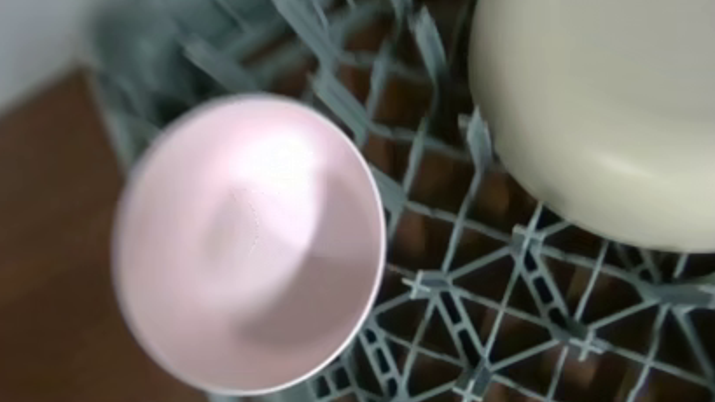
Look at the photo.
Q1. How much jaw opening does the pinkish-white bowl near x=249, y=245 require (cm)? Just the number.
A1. 11.7

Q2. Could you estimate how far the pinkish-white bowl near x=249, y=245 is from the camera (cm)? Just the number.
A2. 26.3

